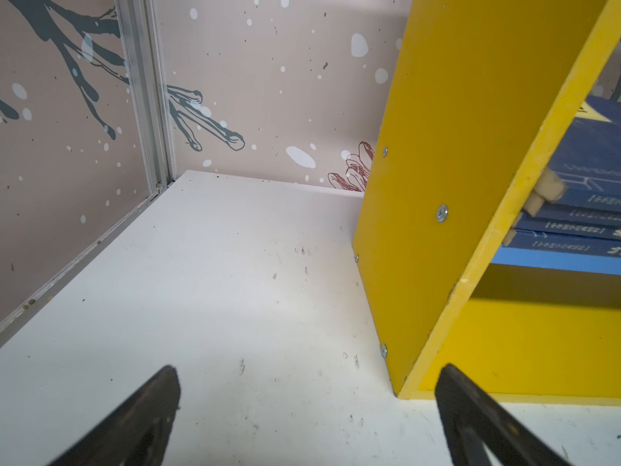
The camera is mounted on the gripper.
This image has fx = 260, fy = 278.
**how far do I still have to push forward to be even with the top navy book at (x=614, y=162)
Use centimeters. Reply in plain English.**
7.1cm more.

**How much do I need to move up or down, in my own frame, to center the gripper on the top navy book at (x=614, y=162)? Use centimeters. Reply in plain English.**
Roughly 5.5cm up.

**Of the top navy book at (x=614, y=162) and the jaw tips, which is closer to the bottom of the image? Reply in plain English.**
The jaw tips are closer to the bottom edge than the top navy book at (x=614, y=162).

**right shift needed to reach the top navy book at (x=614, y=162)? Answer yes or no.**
yes

